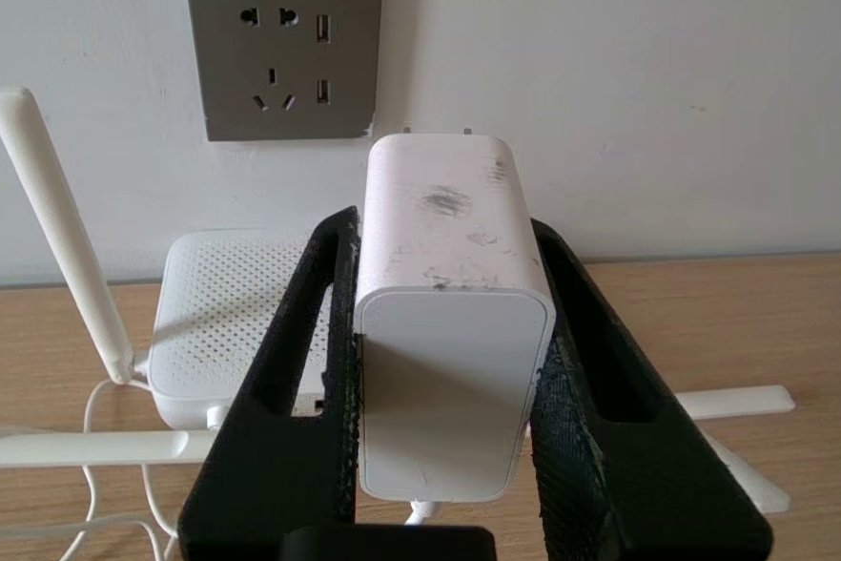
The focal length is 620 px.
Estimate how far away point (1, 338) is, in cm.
34.1
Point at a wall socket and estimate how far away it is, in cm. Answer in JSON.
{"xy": [285, 50], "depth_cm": 28.7}
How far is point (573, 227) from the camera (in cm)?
39.0
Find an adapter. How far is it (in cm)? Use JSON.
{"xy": [449, 326], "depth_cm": 9.3}
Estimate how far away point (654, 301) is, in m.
0.38
